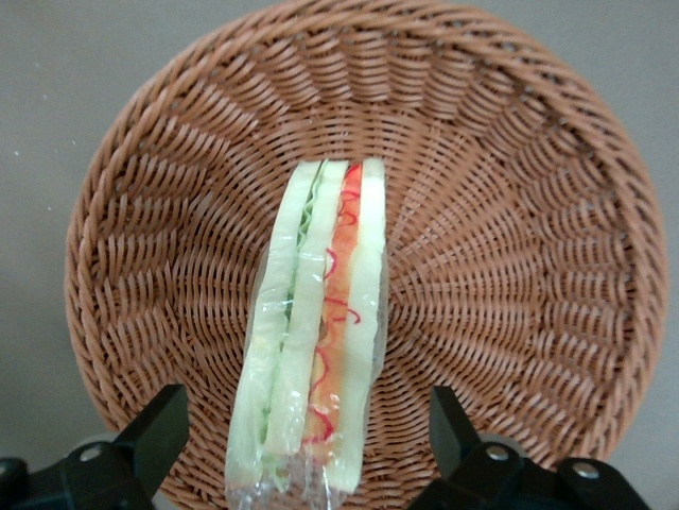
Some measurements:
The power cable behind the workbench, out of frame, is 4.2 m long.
1. Give the depth of point <260, 380> relative to the camera. I need it in centimeters. A rough figure will do. Return JSON.
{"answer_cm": 15}
2. What's the camera's distance to the sandwich at <318, 352> (centimeters)? A rough figure will do. Return JSON.
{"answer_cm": 15}
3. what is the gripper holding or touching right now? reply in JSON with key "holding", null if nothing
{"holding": null}
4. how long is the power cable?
The power cable is 4.2 m long.
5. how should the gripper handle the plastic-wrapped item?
gently, without squeezing hard
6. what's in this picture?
A plastic-wrapped sandwich lies in a round brown wicker basket on a grey surface, with two black gripper fingers at the bottom edge.
